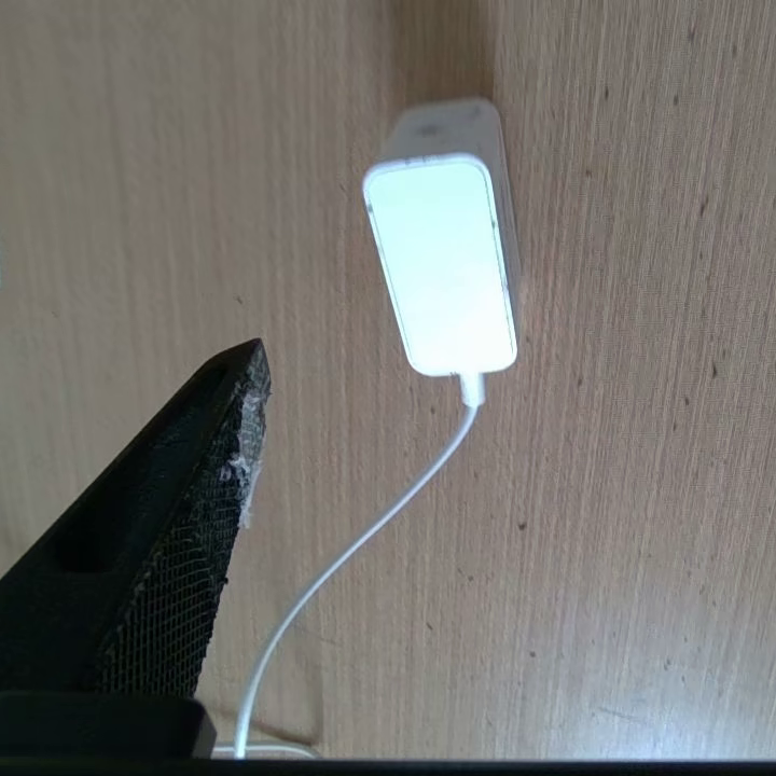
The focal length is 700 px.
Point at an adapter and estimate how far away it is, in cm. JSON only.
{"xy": [438, 197], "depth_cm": 15.1}
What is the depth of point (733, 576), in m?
0.236
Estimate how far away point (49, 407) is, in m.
0.255
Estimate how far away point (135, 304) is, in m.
0.232
